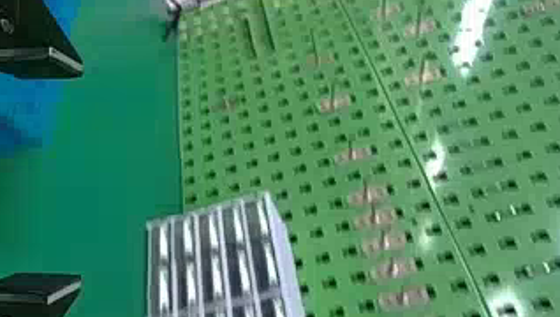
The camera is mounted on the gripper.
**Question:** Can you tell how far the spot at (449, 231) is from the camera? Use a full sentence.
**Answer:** The depth at the spot at (449, 231) is 0.679 metres.

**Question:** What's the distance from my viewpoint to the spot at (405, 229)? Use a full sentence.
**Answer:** As far as I can tell, the spot at (405, 229) is 0.698 metres from the camera.

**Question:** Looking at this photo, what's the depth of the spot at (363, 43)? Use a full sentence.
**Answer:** The spot at (363, 43) appears at a camera distance of 0.981 metres.

